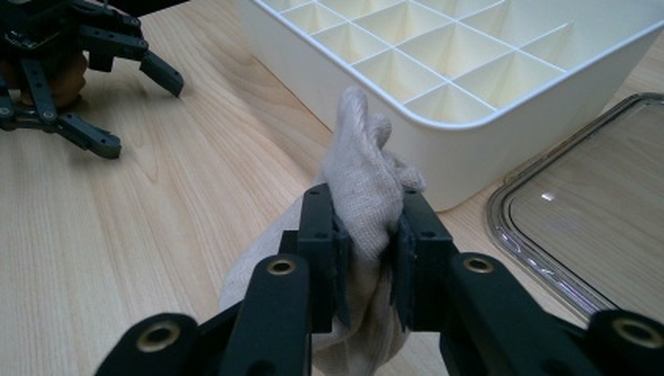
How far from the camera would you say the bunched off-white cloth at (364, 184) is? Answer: About 3.4 inches.
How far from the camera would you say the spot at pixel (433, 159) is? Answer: About 6.7 inches.
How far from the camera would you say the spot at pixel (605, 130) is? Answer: About 9.6 inches.
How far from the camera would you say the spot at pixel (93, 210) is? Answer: About 9.4 inches.
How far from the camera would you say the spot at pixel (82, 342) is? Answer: About 7.1 inches.
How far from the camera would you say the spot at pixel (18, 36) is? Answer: About 9.4 inches.
